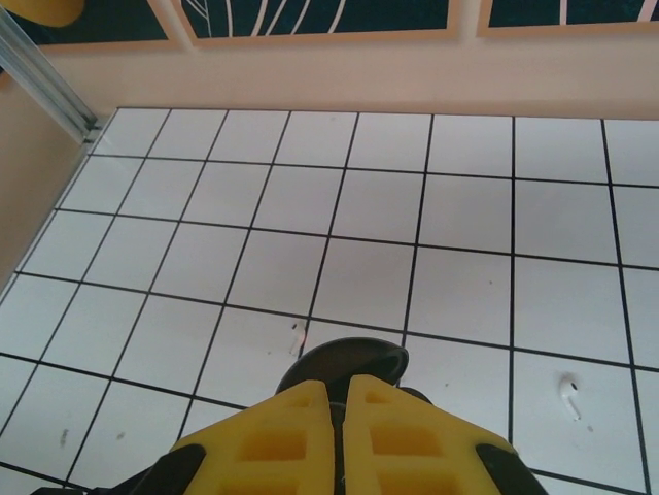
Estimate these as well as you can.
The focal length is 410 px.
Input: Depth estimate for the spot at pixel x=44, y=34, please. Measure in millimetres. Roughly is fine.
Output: About 559mm.
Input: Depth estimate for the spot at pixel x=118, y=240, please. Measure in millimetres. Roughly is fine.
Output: About 524mm.
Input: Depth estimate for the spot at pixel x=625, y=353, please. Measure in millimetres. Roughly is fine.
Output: About 361mm.
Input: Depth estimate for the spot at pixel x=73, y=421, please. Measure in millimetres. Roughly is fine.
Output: About 418mm.
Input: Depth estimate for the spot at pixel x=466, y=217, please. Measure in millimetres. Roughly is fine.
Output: About 454mm.
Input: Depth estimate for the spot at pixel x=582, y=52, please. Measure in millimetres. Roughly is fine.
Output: About 435mm.
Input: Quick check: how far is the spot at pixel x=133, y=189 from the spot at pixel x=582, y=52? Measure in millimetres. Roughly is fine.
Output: About 576mm.
